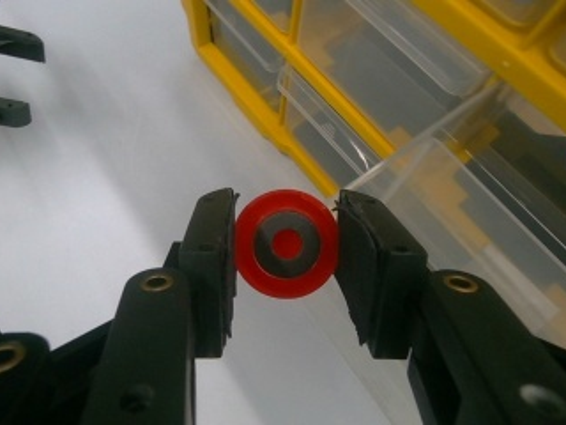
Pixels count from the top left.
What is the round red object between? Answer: It is between the two dark jaws of the gripper.
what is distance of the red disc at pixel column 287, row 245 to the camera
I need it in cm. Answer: Somewhere near 10.4 cm.
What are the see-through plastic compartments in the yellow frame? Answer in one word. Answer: Drawers
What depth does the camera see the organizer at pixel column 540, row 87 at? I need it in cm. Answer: I'd estimate 14.4 cm.
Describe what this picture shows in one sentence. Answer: A dark robotic gripper holds a round red object with a dark ring on its face above a pale surface, beside a yellow organizer with clear drawers.
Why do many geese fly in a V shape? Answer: Flying in a V helps them save energy by using the rising air from the bird ahead.
